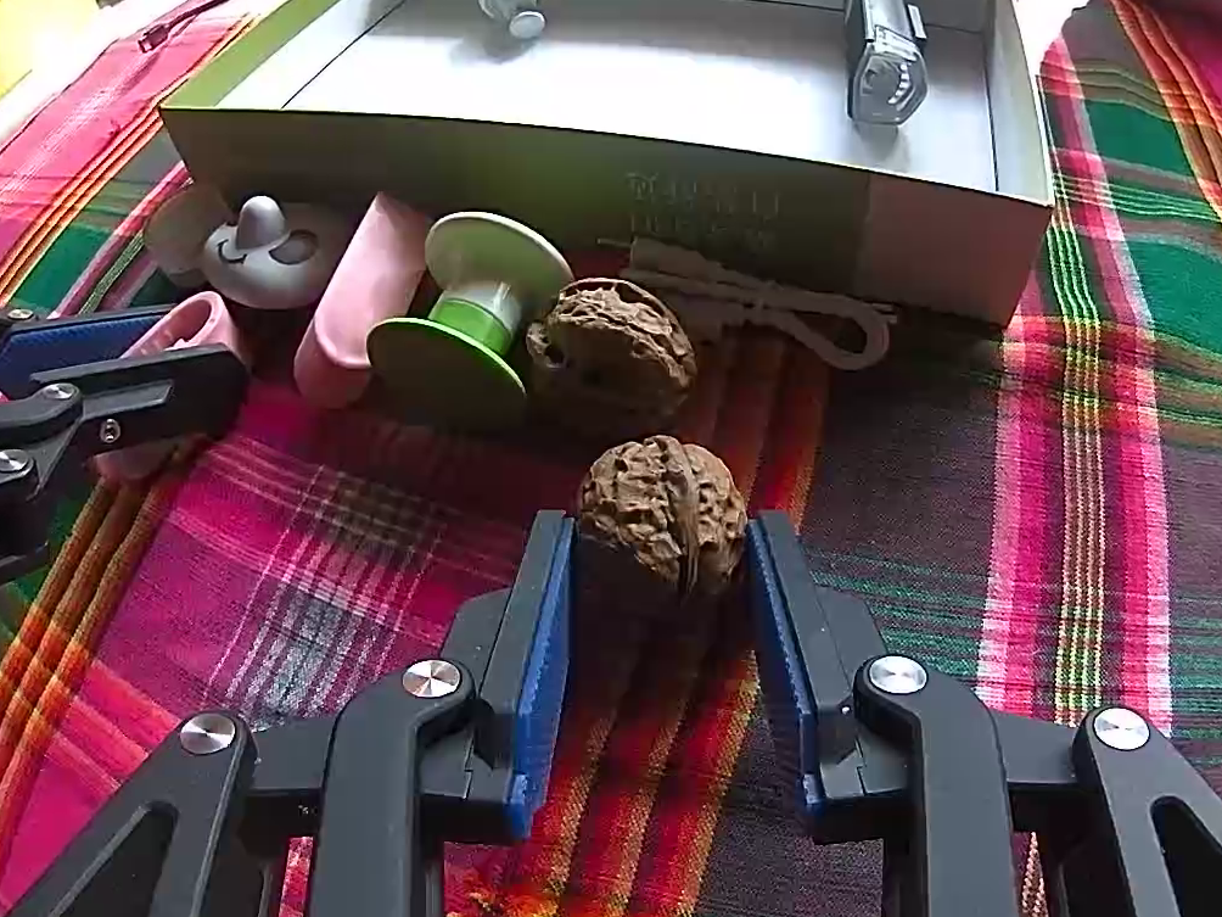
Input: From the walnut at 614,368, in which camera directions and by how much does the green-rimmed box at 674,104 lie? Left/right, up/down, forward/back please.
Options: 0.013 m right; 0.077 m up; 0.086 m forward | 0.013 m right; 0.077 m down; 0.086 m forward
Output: 0.013 m right; 0.077 m up; 0.086 m forward
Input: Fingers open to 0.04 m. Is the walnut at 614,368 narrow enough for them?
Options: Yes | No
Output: Yes
